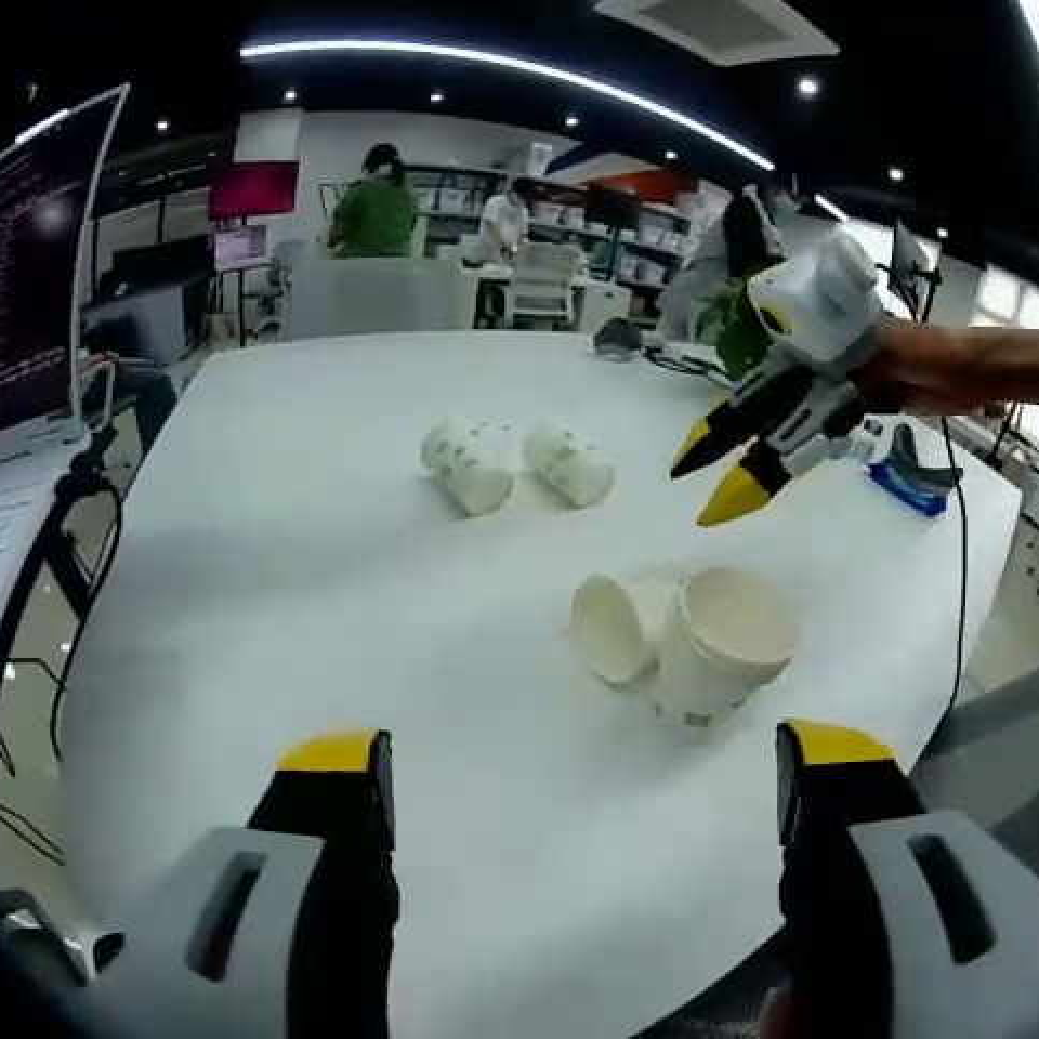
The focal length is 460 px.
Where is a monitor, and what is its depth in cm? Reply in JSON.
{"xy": [250, 195], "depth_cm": 154.6}
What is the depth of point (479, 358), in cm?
89.0
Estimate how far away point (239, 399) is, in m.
0.578
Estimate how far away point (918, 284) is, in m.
1.591
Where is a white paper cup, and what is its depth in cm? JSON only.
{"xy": [557, 453], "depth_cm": 47.1}
